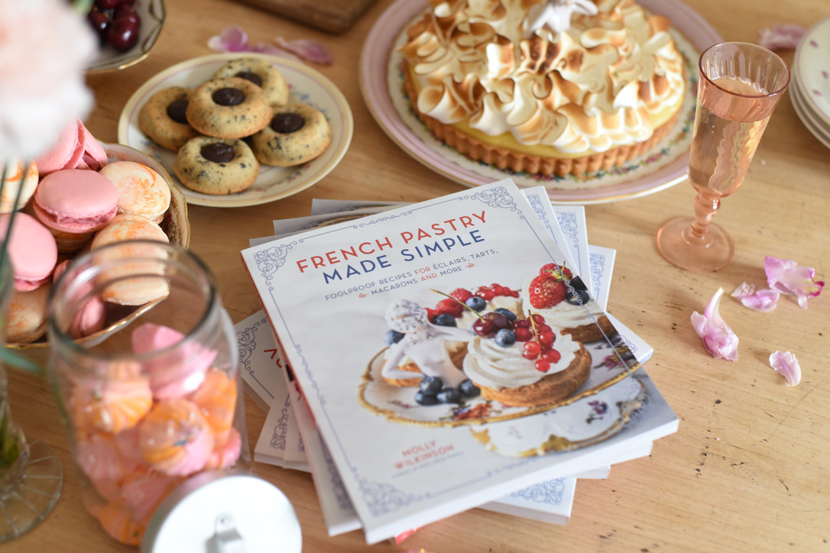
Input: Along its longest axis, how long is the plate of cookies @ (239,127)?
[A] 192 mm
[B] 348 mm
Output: A
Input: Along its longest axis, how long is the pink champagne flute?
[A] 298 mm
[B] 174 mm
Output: B
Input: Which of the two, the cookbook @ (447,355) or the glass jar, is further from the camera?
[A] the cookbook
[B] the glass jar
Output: A
